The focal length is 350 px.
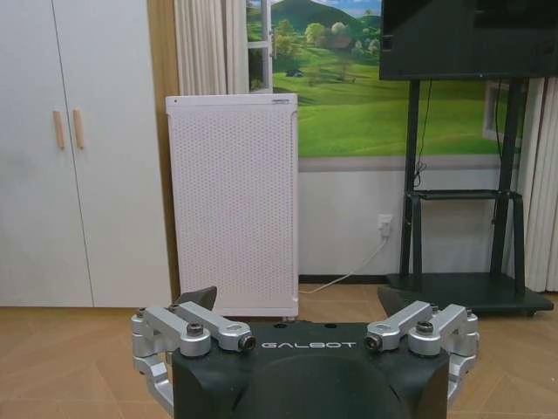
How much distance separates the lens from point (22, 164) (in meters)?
1.566

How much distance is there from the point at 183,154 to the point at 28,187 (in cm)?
76.9

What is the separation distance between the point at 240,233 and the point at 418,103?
1127mm

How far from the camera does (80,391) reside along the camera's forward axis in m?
1.230

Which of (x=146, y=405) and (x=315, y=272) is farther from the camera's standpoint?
(x=315, y=272)

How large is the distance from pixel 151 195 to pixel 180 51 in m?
0.781

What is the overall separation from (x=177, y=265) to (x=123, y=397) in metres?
0.630

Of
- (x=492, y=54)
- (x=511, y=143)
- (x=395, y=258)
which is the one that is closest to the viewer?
(x=492, y=54)

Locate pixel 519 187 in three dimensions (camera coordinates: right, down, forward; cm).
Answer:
(131.4, -15.1, 186.9)

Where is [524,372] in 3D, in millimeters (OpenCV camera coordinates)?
(931, 600, 1298)

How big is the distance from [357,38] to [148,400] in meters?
1.913

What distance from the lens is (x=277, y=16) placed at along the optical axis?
1.839 m

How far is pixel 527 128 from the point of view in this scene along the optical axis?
179.1 centimetres

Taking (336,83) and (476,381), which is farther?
(336,83)

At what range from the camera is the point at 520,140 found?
6.168 ft

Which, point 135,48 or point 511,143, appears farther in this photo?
point 511,143

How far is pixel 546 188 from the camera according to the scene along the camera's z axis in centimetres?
179.6

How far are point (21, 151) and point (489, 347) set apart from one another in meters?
2.245

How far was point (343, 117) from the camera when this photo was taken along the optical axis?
1.928 metres

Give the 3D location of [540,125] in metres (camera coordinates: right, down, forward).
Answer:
(1.341, -0.459, 1.747)

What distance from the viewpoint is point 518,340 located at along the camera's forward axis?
4.897 feet

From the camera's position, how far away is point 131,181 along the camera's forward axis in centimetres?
155.8

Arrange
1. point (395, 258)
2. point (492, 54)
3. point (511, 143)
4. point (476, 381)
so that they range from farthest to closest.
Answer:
point (395, 258) > point (511, 143) > point (492, 54) > point (476, 381)
